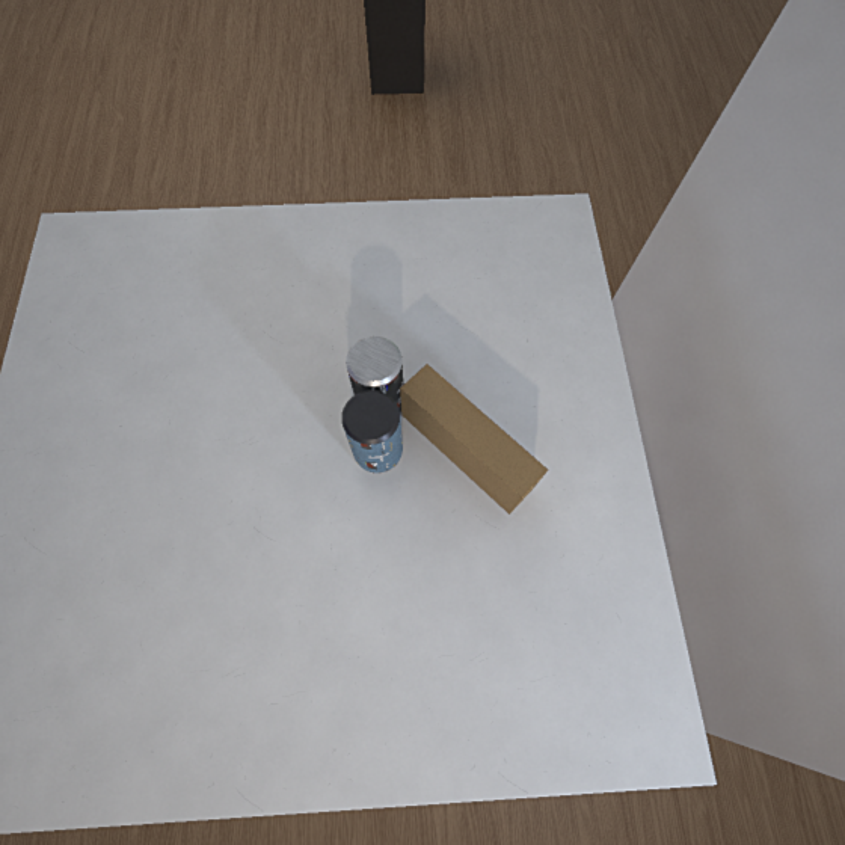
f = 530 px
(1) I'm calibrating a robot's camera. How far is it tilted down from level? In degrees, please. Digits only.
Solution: 69
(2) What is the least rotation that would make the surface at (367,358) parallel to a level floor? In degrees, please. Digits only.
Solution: 0
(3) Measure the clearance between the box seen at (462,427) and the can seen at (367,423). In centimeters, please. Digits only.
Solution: 2.4
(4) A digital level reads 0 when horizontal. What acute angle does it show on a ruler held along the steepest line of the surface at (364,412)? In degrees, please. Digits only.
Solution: 0
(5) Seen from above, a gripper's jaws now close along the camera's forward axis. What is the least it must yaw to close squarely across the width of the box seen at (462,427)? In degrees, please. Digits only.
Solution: 44
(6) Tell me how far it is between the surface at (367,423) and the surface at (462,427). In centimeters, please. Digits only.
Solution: 11.3
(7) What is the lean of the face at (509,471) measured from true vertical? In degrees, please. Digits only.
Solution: 89
